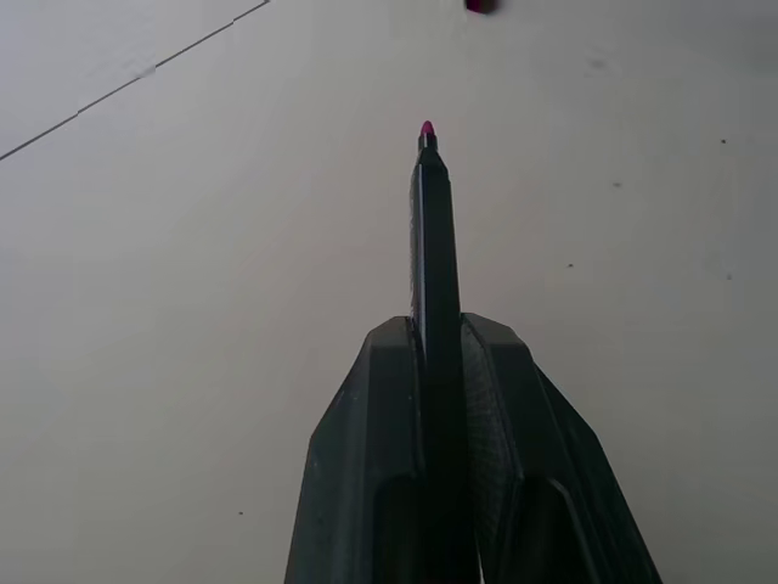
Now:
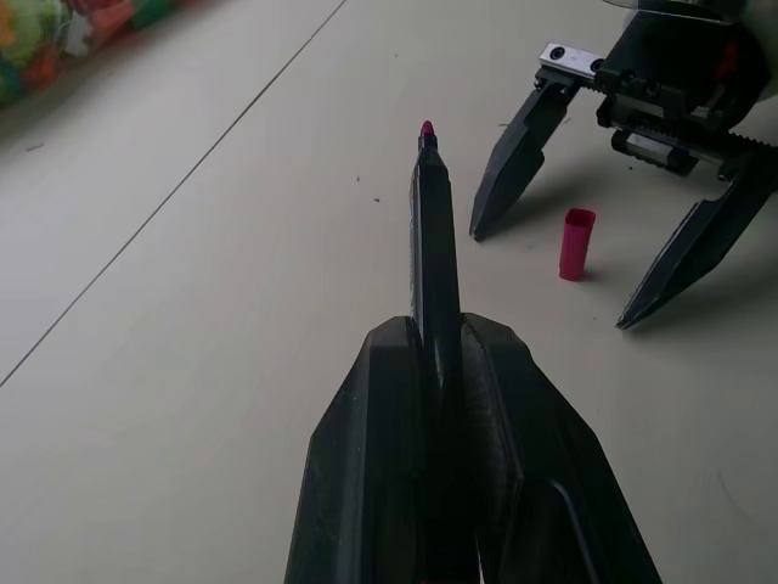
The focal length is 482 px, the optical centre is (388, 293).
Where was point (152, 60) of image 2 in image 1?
out of view
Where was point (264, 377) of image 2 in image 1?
[322, 228]
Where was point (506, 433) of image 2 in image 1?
on the gripper
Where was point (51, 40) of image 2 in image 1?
out of view
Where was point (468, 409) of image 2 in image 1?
on the gripper
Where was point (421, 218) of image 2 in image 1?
on the gripper
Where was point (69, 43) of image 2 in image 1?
out of view
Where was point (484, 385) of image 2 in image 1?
on the gripper
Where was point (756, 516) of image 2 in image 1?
out of view
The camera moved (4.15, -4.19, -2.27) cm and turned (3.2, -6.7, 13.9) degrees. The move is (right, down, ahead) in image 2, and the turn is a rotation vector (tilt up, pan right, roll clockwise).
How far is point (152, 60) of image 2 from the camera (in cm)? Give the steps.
In image 1: out of view, so can't triangulate
Estimated depth ≈ 34.4 cm
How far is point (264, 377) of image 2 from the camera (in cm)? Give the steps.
In image 1: (322, 228)
Lens distortion: small
Without the rotation = (322, 228) rotated by (-3.2, 6.7, -13.9) degrees = (368, 266)
Disparity in y = 266 - 377 = -111 px
Pixels from centre = 266 - 293 = -27 px
Depth = (focal length × move down - pixels from centre × move ahead) / disparity = (482 × (-4.19) - (-27) × (-2.27)) / (-111) = (-2019.58 - 61.29) / (-111) = -2080.87 / (-111) = 18.7 cm
